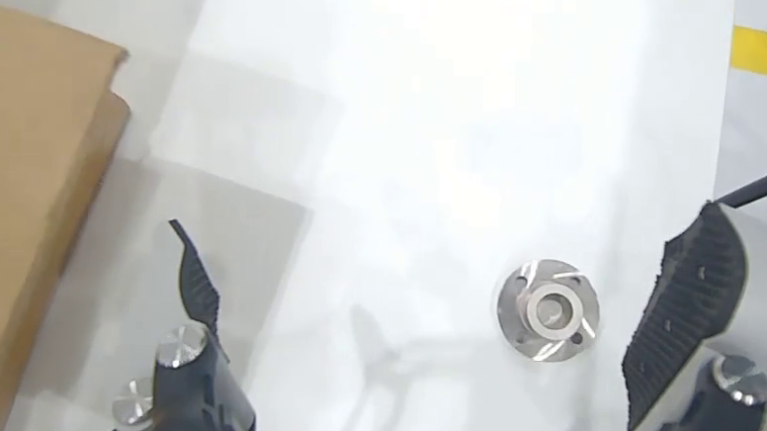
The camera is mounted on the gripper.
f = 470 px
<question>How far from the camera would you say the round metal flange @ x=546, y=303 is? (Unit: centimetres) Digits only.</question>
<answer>26.1</answer>
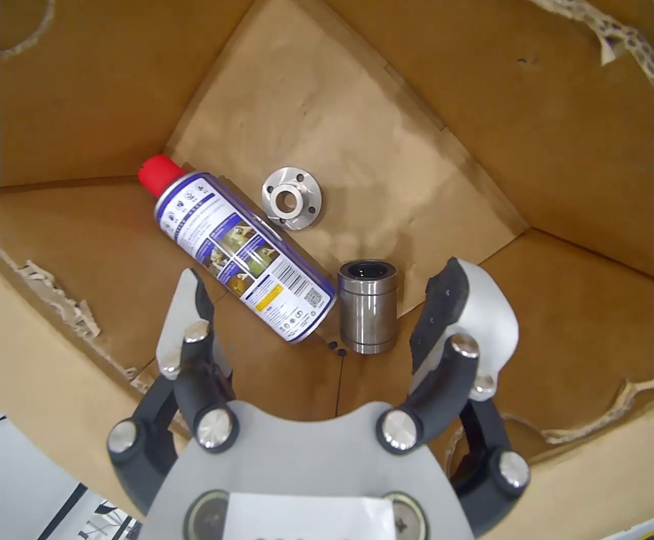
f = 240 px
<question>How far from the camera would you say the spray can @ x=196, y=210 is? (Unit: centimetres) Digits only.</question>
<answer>18.4</answer>
